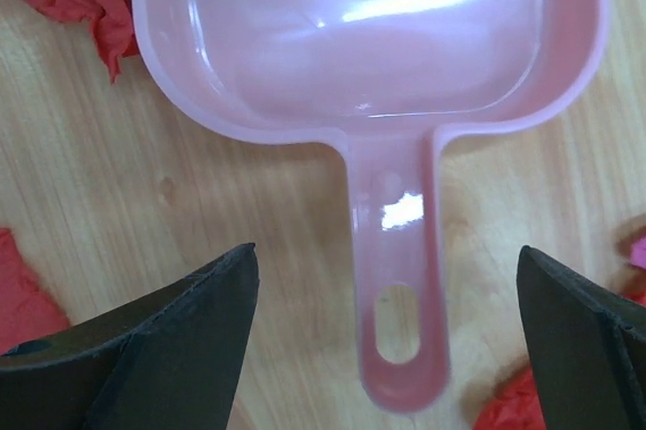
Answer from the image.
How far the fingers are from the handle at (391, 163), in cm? Around 2.9 cm
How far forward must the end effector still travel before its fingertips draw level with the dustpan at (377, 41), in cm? Around 6.8 cm
